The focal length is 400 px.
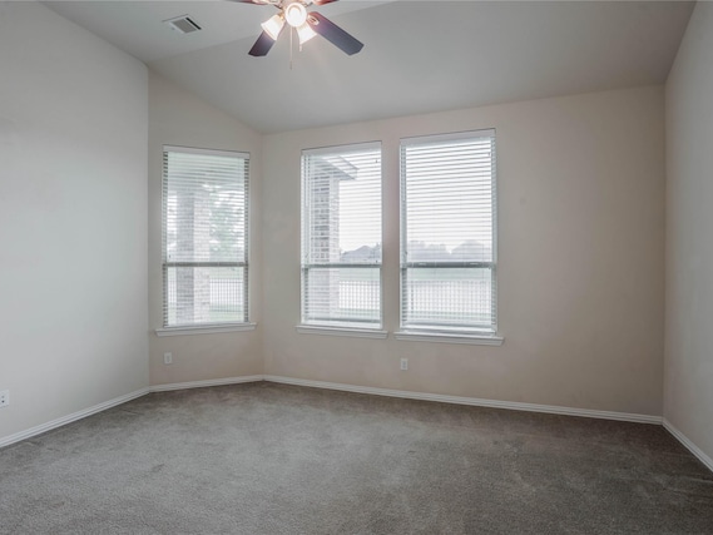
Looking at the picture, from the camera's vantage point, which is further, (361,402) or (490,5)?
(361,402)

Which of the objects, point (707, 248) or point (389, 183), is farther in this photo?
point (389, 183)

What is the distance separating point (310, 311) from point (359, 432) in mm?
1593

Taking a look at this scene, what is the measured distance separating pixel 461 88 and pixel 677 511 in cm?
327

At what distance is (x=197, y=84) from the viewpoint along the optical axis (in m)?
3.96

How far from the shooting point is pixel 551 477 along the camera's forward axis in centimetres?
246

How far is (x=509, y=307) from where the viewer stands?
11.9 ft

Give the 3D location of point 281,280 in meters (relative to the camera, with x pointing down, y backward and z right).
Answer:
(0.14, -4.42, -0.84)

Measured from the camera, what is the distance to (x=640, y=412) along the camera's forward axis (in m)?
3.33

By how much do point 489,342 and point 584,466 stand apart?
1.25 m

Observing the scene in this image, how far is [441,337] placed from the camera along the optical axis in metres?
3.82

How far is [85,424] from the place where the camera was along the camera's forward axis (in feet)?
10.6

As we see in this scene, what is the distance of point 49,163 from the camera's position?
10.1ft

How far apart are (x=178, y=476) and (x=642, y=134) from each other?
4266 mm

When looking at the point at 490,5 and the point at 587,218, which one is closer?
the point at 490,5

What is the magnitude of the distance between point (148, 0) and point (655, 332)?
4774 mm

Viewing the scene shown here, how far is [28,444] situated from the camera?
2841mm

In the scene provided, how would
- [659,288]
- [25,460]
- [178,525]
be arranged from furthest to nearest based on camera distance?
[659,288], [25,460], [178,525]

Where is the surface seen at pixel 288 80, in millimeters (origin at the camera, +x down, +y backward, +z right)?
(-1739, -3681, -632)

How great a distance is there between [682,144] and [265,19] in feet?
10.8

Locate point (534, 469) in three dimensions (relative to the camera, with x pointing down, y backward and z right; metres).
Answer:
(1.29, -2.56, 1.14)

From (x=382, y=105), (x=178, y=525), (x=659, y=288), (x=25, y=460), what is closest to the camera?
(x=178, y=525)

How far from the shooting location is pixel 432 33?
9.95ft
